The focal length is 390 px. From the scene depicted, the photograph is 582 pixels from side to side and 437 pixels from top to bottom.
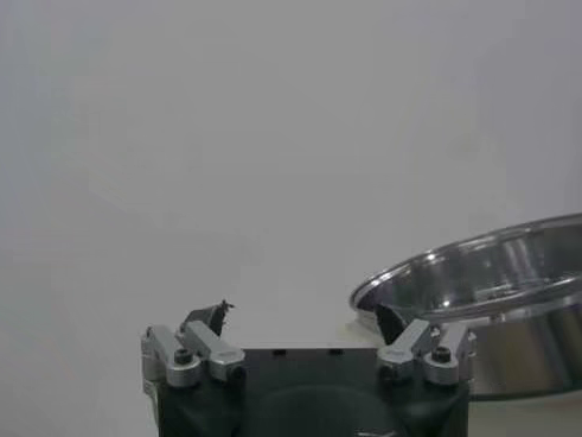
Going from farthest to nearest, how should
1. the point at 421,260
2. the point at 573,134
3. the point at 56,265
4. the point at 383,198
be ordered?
the point at 573,134, the point at 383,198, the point at 56,265, the point at 421,260

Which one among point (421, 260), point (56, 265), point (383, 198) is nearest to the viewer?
point (421, 260)

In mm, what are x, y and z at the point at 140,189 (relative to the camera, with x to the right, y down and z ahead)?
(-260, -50, 664)

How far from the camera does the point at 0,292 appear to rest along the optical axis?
621 mm

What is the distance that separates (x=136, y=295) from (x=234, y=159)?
0.290 m

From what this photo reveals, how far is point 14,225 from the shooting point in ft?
2.050

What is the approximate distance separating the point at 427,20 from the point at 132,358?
84.7 cm

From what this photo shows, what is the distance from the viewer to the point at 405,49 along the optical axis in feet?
2.541

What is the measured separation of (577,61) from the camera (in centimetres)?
87.6

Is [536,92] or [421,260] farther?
[536,92]

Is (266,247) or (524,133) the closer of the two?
(266,247)

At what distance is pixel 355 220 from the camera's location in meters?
0.740

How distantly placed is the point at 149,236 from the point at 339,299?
14.21 inches

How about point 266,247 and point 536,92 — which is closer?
point 266,247

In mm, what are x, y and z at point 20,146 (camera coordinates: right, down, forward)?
(-446, -118, 625)

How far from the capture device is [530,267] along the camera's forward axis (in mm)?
487

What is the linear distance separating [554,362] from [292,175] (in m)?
0.515

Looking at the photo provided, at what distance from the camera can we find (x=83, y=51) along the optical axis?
2.113 feet

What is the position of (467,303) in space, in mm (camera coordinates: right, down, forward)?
(224, 108, 499)

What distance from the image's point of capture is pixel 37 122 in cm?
63.0

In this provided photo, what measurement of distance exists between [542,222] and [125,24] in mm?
702

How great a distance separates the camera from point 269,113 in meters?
0.712

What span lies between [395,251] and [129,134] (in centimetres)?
52.7
